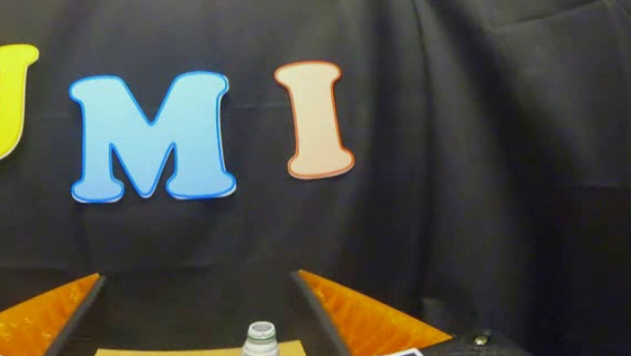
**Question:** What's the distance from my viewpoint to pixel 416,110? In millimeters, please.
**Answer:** 900 millimeters

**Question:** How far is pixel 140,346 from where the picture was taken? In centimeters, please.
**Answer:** 67.9 centimeters

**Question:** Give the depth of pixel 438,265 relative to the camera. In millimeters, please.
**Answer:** 887 millimeters

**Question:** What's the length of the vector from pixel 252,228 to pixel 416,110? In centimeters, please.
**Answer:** 51.3 centimeters

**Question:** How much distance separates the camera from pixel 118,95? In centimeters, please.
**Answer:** 64.7 centimeters

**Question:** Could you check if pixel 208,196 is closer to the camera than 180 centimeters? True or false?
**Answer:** true

